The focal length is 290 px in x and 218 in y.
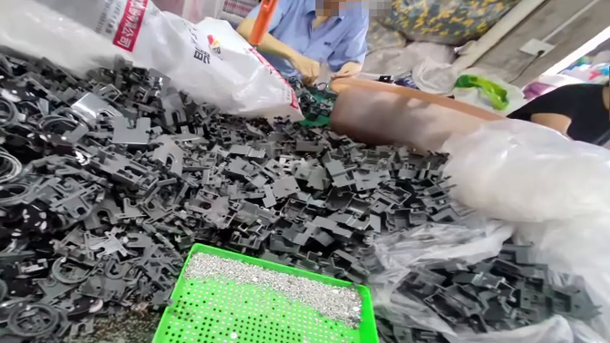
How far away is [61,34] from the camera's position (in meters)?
0.36

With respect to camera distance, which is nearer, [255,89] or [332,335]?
[332,335]

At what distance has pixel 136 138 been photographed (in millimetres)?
290

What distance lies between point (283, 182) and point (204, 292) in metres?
0.21

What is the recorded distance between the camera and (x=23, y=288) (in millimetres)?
194

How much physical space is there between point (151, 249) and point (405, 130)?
1.712 ft

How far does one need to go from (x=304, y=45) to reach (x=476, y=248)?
1051 mm

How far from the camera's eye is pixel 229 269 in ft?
1.12

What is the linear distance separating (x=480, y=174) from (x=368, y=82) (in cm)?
29.4

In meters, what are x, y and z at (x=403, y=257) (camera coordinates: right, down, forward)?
(0.124, 0.152, 0.415)

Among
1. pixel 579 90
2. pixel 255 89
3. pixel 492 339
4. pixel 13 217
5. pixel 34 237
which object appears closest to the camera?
pixel 13 217

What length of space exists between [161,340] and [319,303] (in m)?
0.20

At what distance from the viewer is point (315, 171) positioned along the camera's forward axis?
418 mm

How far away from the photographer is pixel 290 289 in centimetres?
36.3

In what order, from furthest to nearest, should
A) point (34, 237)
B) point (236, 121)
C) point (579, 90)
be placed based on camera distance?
point (579, 90) > point (236, 121) > point (34, 237)

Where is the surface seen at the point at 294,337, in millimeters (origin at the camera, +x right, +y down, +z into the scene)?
(-11, 253, 316)

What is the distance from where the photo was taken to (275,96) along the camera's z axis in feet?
2.16

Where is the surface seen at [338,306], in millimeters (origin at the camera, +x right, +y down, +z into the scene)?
(42, 230, 373)

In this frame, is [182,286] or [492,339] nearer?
[182,286]

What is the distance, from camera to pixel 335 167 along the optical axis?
41.2 centimetres

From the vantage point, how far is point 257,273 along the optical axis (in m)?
0.36

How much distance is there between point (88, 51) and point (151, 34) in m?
0.11
